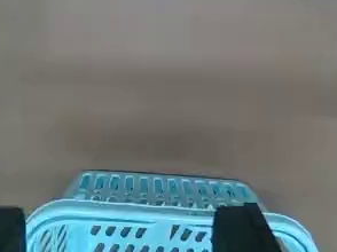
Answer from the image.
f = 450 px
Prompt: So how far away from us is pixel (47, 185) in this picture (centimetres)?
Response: Close to 63.5 cm.

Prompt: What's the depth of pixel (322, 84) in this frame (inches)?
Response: Its depth is about 24.2 in.

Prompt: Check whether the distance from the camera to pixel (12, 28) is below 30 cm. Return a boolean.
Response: False

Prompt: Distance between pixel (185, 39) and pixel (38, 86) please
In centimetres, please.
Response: Estimated: 20.8 cm.

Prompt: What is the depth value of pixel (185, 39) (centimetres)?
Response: Close to 58.5 cm.

